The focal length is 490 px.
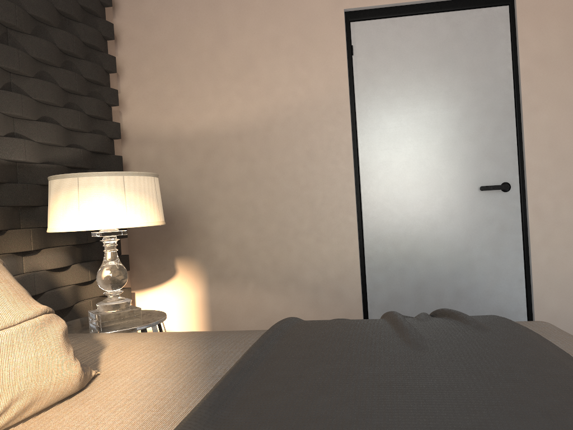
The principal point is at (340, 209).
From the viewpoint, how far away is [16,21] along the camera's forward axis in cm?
218

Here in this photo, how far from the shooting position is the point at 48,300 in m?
2.30

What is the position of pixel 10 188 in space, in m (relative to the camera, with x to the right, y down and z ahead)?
(-1.41, -0.09, 2.10)

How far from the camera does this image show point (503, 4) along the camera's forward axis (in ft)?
9.48

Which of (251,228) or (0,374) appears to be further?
(251,228)

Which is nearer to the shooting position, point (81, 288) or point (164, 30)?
point (81, 288)

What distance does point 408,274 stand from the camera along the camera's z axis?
9.83 feet

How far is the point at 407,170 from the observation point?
2.99 meters

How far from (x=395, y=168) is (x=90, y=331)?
1.84 metres

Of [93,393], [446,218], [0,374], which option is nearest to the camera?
[0,374]

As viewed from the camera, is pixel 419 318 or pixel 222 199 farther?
pixel 222 199

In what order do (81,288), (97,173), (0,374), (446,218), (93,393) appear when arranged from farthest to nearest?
1. (446,218)
2. (81,288)
3. (97,173)
4. (93,393)
5. (0,374)

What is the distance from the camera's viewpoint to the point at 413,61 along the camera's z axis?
2.97m

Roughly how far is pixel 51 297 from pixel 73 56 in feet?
4.16

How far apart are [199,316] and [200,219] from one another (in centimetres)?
61

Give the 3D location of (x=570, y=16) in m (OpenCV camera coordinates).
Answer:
(1.31, -1.10, 2.81)

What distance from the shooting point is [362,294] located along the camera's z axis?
119 inches

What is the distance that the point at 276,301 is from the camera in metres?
3.04

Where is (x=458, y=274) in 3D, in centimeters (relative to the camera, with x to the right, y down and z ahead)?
(70, 39, 296)

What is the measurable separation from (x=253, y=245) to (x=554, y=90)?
200 centimetres

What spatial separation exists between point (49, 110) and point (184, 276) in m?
1.23

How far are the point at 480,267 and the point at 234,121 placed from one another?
1.75m

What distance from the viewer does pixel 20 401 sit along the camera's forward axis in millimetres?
699
